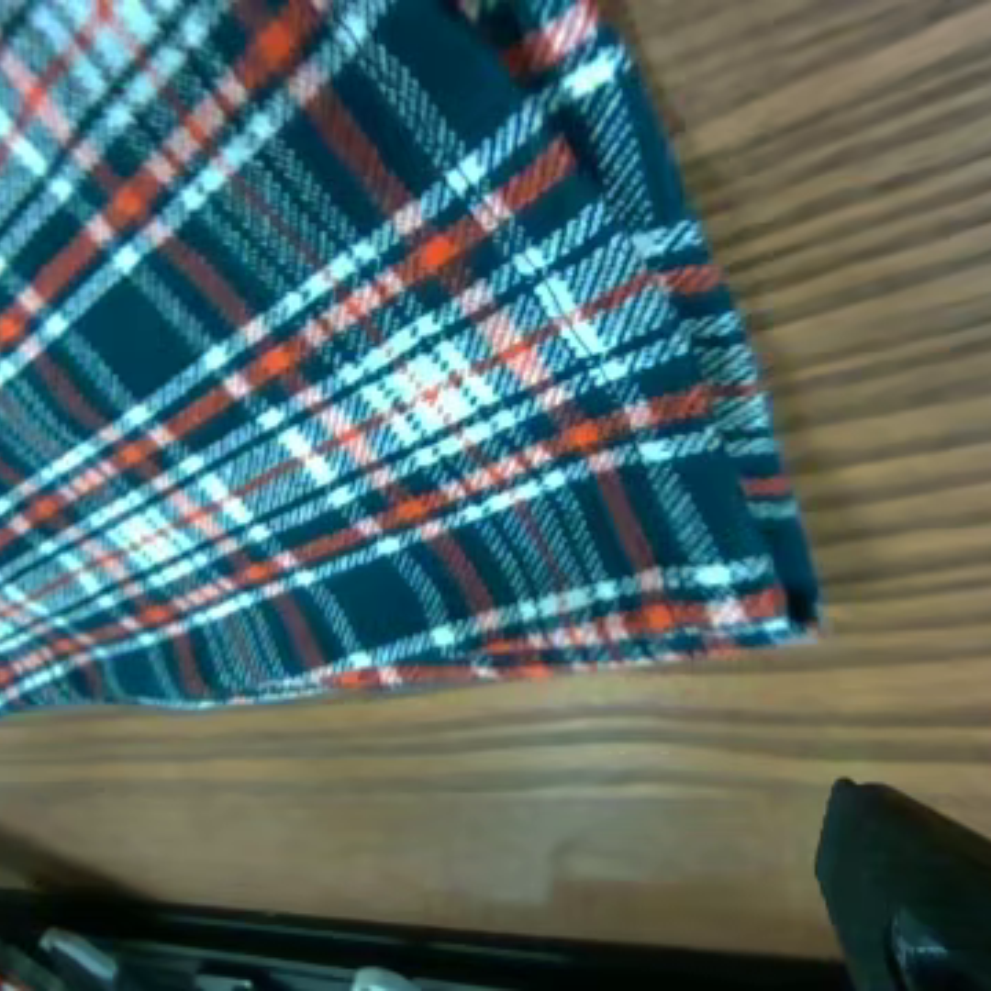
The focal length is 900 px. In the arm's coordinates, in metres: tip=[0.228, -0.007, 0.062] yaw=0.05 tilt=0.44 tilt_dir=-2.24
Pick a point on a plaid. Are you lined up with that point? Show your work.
Plaid: at (150, 356)
Spot straight below the gripper: (548, 415)
Error right in the picture: about -0.075 m
Error up in the picture: about -0.006 m (as if seen from straight overhead; perspective puts the point's pixel above the landing spot)
Picture right, in the arm's axes = (cos(yaw), sin(yaw)) = (cos(0.05), sin(0.05)) = (0.999, 0.050)
Picture up, in the arm's axes = (-sin(yaw), cos(yaw)) = (-0.050, 0.999)
Move = error right * picture right + error up * picture up = -0.075 * (0.999, 0.050) + (-0.006) * (-0.050, 0.999) = (-0.075, -0.010) m
Target = tip + move = (0.228, -0.007) + (-0.075, -0.010) = (0.153, -0.017) m
Length of the move = sqrt((-0.075)^2 + (-0.010)^2) = 0.076 m
Lined up (within 0.02 m)? 0.076 >= 0.02, so no
